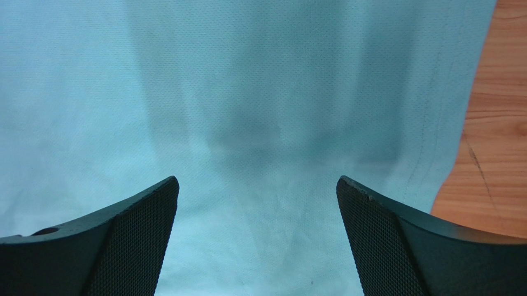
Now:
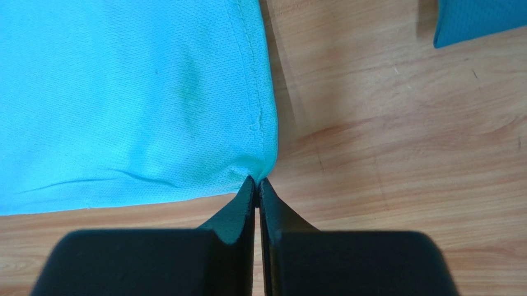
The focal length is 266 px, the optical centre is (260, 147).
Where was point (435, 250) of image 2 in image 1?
on the gripper
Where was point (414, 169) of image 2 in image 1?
out of view
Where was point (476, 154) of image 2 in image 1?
out of view
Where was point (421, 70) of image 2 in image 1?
out of view
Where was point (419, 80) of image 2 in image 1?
out of view
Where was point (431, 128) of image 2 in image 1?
out of view
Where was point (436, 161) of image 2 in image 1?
out of view
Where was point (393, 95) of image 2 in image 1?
out of view
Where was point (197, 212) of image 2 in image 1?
out of view
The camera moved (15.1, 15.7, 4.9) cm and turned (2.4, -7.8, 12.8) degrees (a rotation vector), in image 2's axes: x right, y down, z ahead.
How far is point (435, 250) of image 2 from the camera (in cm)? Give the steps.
Same point in image 1: it moves with the camera, so can't triangulate
Depth ≈ 3.2 cm
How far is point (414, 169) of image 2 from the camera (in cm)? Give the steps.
Same point in image 1: out of view, so can't triangulate
Depth ≈ 14.1 cm
